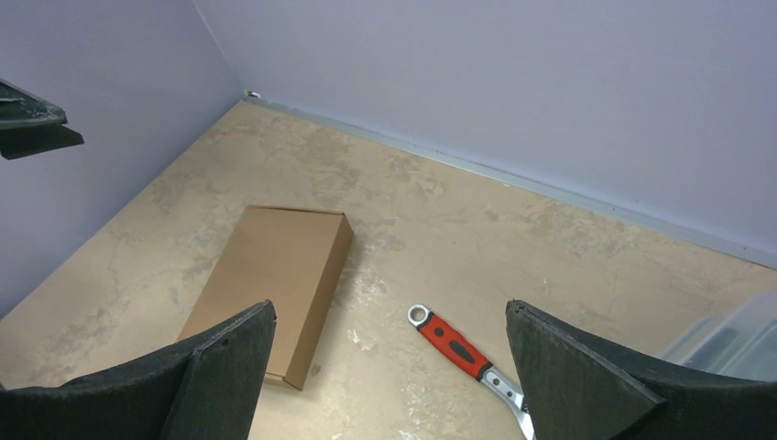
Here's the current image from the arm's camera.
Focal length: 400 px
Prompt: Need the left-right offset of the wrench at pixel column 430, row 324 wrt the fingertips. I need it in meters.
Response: 0.050 meters right

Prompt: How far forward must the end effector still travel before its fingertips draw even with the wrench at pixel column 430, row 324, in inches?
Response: 7.7 inches

